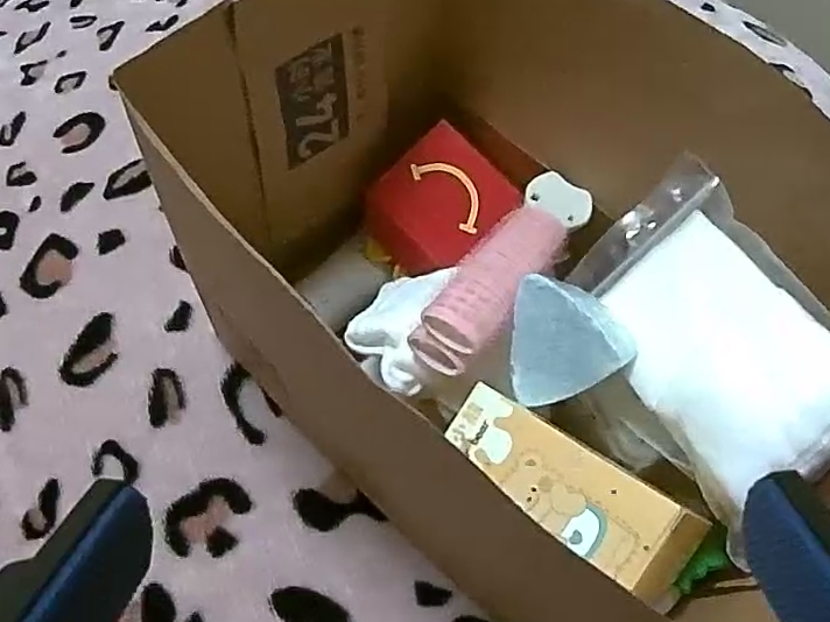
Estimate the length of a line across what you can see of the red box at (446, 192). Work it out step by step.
Real size ≈ 6.3 cm
Edges: (380, 254), (486, 155)
Size in pixels = √((486 - 380)² + (254 - 155)²) = 145 px
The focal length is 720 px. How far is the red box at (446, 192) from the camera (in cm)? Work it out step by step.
Distance = focal length × real size / size in pixels = 720 × 6.3 / 145 = 31.3 cm
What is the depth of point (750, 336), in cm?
19.8
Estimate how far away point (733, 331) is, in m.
0.20
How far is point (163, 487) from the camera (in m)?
0.28
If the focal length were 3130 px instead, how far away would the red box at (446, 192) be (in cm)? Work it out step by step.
Distance = focal length × real size / size in pixels = 3130 × 6.3 / 145 = 136.0 cm
